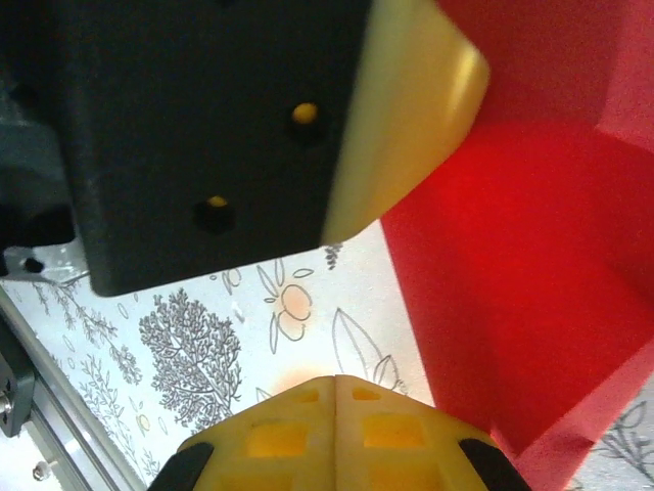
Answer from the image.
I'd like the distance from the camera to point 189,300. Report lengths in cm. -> 14.0 cm
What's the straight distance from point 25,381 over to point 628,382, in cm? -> 29.3 cm
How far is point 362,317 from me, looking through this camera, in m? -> 0.102 m
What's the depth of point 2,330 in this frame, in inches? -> 9.5 in
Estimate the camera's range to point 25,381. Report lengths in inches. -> 9.3 in
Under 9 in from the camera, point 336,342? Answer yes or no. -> yes
